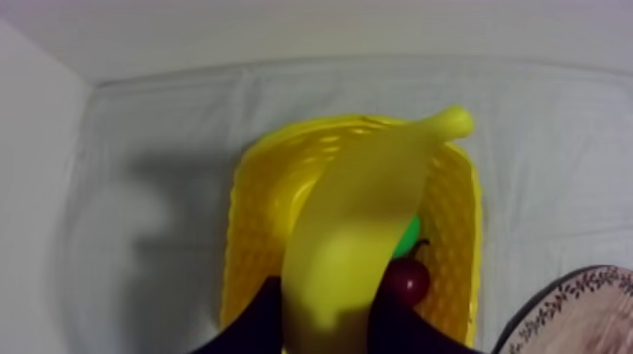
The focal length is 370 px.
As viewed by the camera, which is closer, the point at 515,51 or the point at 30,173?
the point at 30,173

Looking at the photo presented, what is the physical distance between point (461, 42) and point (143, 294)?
50.2 centimetres

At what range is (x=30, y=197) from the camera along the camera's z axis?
34.9cm

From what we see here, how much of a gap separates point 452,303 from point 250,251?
0.589 feet

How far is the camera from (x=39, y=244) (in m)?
0.357

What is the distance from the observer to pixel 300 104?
0.432 m

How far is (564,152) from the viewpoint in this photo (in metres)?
0.394

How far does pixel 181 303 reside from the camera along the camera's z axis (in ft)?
1.277

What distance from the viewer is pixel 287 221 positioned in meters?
0.379

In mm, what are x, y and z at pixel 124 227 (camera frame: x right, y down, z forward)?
(-243, 59, 414)

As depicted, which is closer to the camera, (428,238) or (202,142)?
(428,238)

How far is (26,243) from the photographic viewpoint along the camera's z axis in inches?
13.22

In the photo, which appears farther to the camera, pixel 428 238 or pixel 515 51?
pixel 515 51

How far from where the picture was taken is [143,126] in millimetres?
444

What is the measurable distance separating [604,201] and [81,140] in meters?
0.734

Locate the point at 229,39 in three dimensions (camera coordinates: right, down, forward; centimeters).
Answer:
(-10.4, -16.9, 40.4)

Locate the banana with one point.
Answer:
(367,235)

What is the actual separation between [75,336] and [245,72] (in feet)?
1.405
